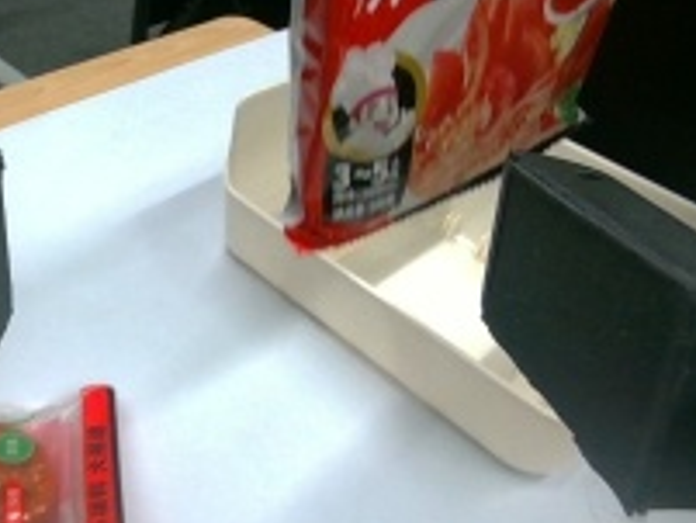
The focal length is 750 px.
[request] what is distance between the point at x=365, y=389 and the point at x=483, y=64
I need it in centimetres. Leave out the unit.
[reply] 17.3
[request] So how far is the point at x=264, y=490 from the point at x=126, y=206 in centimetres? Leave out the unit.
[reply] 20.7
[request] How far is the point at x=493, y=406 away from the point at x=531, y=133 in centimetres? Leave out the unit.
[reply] 11.9
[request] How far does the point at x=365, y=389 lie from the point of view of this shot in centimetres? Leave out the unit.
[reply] 38.6
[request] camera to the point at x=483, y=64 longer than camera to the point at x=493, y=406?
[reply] No.
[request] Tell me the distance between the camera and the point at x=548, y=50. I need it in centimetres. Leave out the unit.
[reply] 30.8
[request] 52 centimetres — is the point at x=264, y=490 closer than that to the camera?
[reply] Yes.
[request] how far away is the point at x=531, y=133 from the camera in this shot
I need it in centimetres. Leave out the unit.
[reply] 33.8
